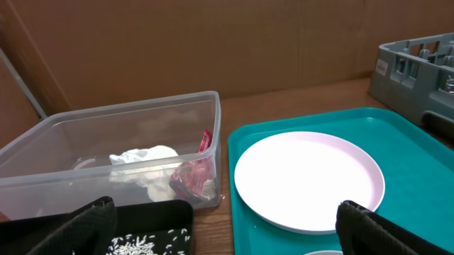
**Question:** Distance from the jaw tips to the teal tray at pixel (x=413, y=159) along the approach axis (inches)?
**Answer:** ~7.9 inches

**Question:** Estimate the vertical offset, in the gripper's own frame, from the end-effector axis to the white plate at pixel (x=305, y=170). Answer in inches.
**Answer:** Down: 5.0 inches

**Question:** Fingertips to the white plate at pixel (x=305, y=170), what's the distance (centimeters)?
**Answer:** ~26.3 centimeters

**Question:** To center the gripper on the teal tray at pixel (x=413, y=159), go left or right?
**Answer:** Right

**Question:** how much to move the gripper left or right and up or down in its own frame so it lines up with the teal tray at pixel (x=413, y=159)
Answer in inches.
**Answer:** Right: 10.4 inches / down: 4.3 inches

